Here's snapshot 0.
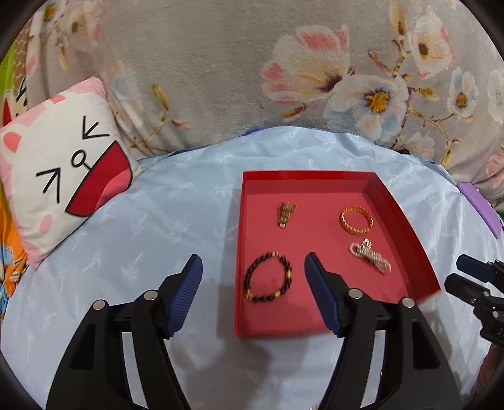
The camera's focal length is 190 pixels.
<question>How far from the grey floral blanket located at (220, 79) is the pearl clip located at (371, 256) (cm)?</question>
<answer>~39.9cm</answer>
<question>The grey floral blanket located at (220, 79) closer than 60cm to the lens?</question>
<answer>yes</answer>
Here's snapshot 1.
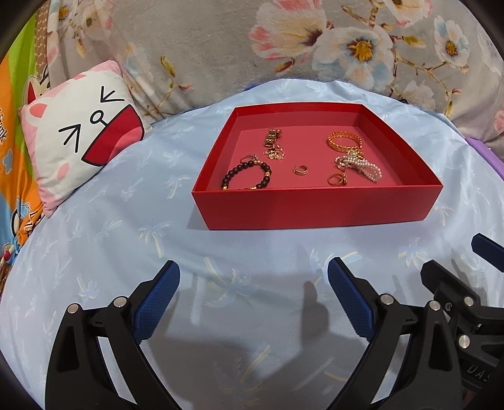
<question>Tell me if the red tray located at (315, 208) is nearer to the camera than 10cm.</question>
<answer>no</answer>
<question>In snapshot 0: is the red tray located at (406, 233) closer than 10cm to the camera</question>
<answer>no</answer>
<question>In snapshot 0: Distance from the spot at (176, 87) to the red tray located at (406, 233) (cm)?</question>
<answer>~48.8cm</answer>
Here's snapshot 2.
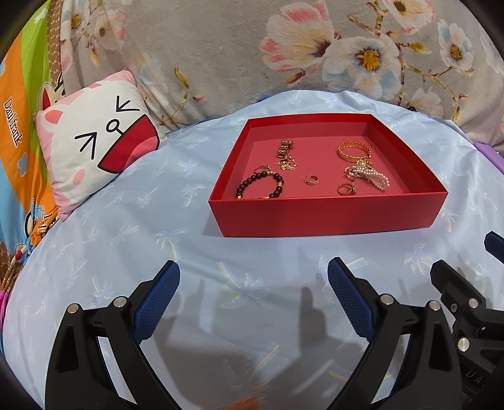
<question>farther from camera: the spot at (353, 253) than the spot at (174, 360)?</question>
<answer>yes</answer>
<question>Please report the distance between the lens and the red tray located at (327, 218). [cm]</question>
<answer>~15.9cm</answer>
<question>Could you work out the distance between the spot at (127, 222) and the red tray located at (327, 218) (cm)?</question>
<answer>~26.3cm</answer>
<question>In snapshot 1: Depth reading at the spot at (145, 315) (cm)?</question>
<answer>~6.5cm</answer>
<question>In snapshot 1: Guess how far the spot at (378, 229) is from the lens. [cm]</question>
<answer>~15.6cm</answer>
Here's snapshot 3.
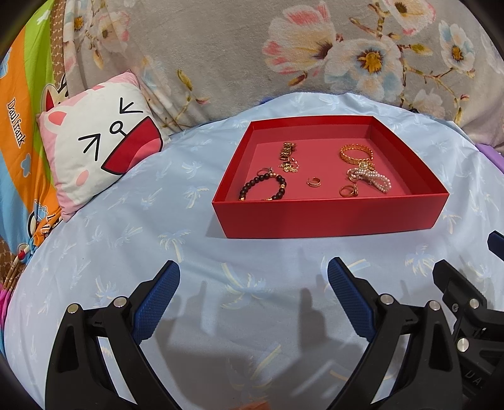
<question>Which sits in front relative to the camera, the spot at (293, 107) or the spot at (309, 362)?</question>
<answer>the spot at (309, 362)</answer>
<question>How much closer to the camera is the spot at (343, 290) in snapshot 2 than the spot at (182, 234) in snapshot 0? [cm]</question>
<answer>18.6cm</answer>
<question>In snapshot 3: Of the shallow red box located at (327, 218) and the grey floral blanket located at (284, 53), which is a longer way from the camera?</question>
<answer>the grey floral blanket</answer>
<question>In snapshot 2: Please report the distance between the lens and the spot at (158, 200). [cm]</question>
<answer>~27.5cm</answer>
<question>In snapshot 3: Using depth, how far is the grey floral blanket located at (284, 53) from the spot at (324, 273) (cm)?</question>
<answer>~45.0cm</answer>
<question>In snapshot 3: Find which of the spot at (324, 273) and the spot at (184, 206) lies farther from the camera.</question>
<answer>the spot at (184, 206)</answer>
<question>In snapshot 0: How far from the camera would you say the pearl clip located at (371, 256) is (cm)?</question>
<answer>~21.8cm</answer>
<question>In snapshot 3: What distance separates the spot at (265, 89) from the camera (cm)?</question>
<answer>~42.9cm</answer>
